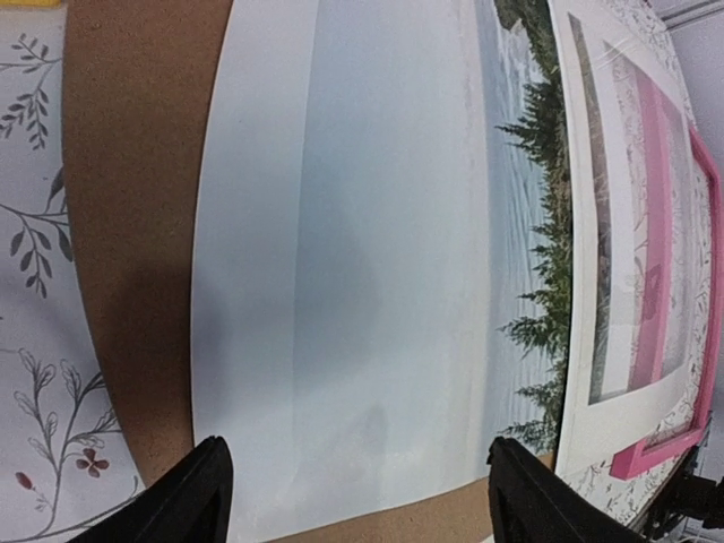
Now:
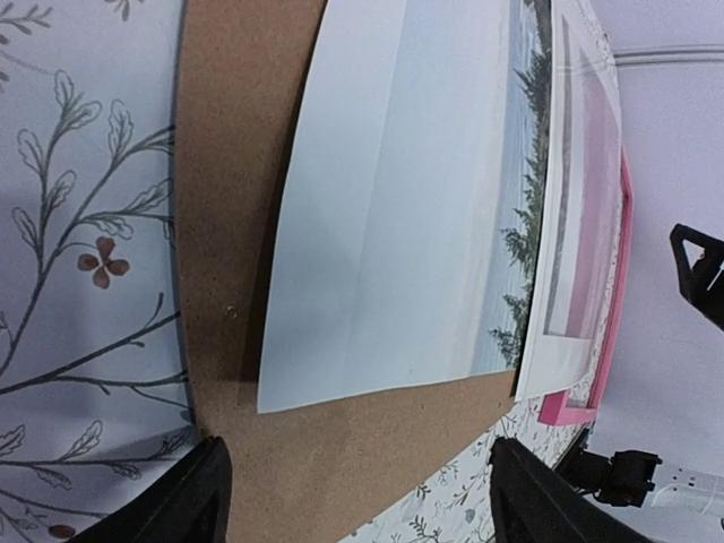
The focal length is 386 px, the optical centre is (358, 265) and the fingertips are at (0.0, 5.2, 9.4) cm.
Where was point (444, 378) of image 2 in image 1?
[434, 492]
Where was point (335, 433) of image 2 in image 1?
out of view
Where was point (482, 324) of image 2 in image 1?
[486, 430]
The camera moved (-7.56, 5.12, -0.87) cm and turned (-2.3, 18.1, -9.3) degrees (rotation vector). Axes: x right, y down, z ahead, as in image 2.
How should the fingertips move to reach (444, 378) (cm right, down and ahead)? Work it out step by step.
In image 1: (434, 492)
Lens distortion: significant, but it mostly cancels in the depth
Corrected for the turn = (434, 492) rotated by (2.3, -18.1, 9.3) degrees = (275, 471)
Parallax in x = 275 − 444 = -169 px
Pixels from centre = 275 − 358 = -83 px
Depth = (focal length × move right − pixels from centre × move ahead) ÷ parallax = (386 × (-7.56) − (-83) × (-0.87)) ÷ (-169) = (-2918.16 − 72.21) ÷ (-169) = -2990.37 ÷ (-169) = 17.7 cm
Right of the camera ≈ 4.1 cm
Down from the camera ≈ 5.4 cm
Offset = (right, down, depth) − fingertips = (4.1, 5.4, 17.7) − (0.0, 5.2, 9.4) = (4.1, 0.2, 8.3) cm
Between the fingers? no
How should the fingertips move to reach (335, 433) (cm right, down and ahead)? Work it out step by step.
In image 1: out of view, so can't triangulate
Depth ≈ 13.5 cm
Right of the camera ≈ -0.9 cm
Down from the camera ≈ 6.3 cm
Offset = (right, down, depth) − fingertips = (-0.9, 6.3, 13.5) − (0.0, 5.2, 9.4) = (-0.9, 1.1, 4.1) cm
Between the fingers? no
